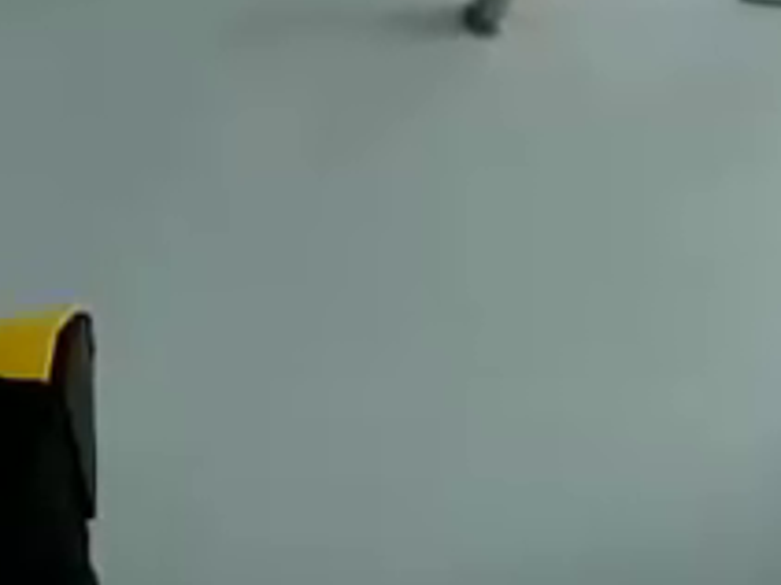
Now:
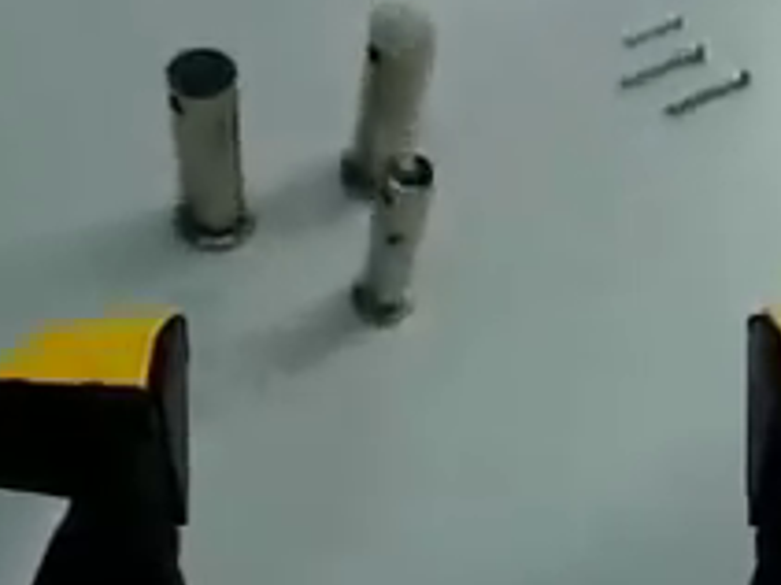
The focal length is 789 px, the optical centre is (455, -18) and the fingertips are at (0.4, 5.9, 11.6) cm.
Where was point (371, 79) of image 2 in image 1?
out of view
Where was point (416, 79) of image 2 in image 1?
out of view
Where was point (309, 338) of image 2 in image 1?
[424, 26]
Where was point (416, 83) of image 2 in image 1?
out of view
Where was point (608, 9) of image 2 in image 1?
out of view
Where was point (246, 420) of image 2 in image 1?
[361, 56]
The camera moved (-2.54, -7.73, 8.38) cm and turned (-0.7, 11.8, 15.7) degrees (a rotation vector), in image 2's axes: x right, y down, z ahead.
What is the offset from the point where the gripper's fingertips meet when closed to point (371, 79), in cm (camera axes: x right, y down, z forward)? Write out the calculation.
In image 1: out of view, so can't triangulate
Depth by eye ~ 22.8 cm
Right of the camera = (x - centre x) * depth / focal length = (371 - 455) * 22.8 / 789 = -2.4 cm
Down from the camera = (y - centre y) * depth / focal length = (79 - (-18)) * 22.8 / 789 = 2.8 cm
Offset = (right, down, depth) - fingertips = (-2.4, 2.8, 22.8) - (0.4, 5.9, 11.6) = (-2.8, -3.1, 11.2) cm
Between the fingers? no
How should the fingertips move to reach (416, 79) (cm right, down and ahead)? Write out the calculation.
In image 1: out of view, so can't triangulate
Depth by eye ~ 22.8 cm
Right of the camera = (x - centre x) * depth / focal length = (416 - 455) * 22.8 / 789 = -1.1 cm
Down from the camera = (y - centre y) * depth / focal length = (79 - (-18)) * 22.8 / 789 = 2.8 cm
Offset = (right, down, depth) - fingertips = (-1.1, 2.8, 22.8) - (0.4, 5.9, 11.6) = (-1.5, -3.1, 11.2) cm
Between the fingers? no
